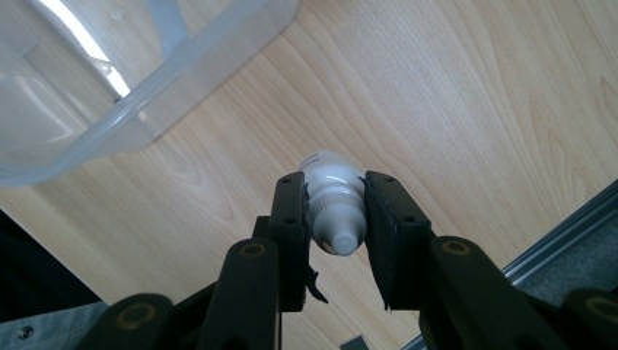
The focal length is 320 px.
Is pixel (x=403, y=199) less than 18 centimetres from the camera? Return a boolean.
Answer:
True
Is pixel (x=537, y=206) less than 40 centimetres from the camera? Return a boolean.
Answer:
True
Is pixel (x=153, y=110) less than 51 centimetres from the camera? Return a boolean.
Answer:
True
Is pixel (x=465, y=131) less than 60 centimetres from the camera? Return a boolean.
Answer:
True
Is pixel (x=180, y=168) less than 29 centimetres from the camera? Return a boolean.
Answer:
True
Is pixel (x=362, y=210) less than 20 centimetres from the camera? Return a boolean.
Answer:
True
